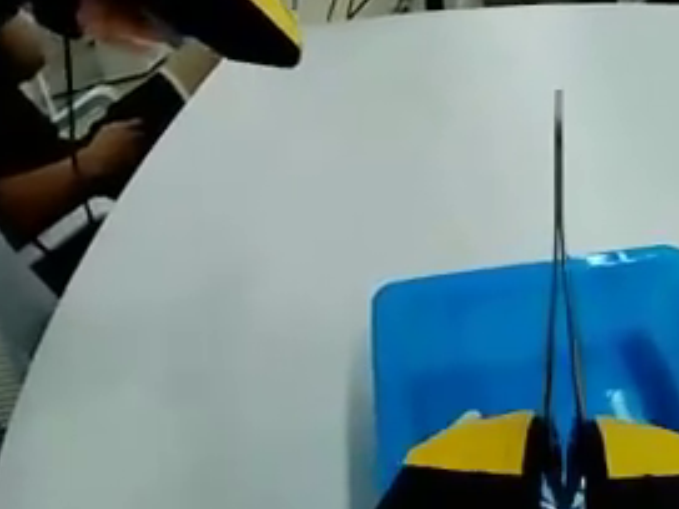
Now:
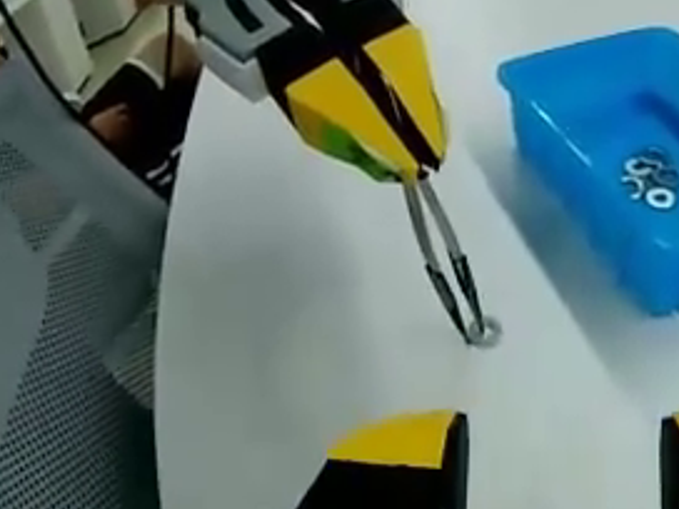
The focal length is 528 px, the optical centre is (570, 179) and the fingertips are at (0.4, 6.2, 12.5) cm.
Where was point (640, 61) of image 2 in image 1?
[637, 291]
